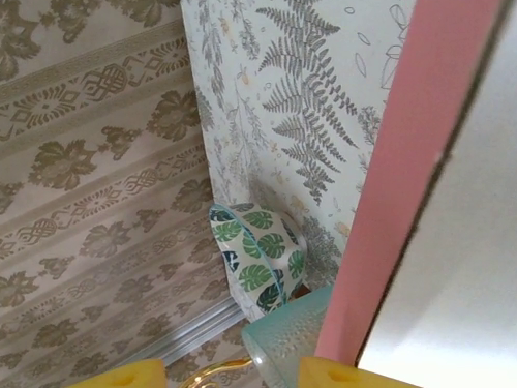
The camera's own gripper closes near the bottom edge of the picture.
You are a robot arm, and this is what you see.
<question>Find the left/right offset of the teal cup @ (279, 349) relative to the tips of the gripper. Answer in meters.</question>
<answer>Right: 0.035 m</answer>
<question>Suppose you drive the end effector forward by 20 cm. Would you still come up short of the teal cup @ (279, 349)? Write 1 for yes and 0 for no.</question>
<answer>0</answer>
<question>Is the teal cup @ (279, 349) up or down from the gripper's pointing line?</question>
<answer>Down</answer>
